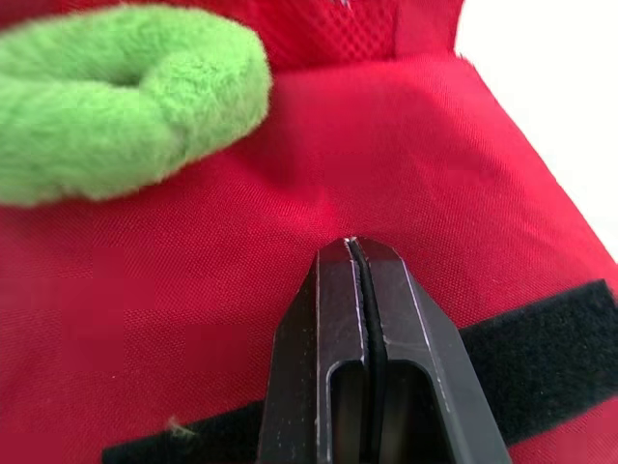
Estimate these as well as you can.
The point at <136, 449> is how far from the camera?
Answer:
From the lens, the point at <136, 449> is about 7.6 centimeters away.
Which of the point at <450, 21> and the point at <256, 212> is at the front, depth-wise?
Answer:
When the point at <450, 21> and the point at <256, 212> are compared by distance to the camera, the closer is the point at <256, 212>.
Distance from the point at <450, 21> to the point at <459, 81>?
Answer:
The point at <459, 81> and the point at <450, 21> sit about 2.6 centimeters from each other.
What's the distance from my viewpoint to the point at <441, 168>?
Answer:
The z-distance from the camera to the point at <441, 168> is 11.0 centimeters.
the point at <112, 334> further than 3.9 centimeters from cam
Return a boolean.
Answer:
True
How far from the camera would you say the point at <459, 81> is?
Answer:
The camera depth at the point at <459, 81> is 12.6 centimeters.
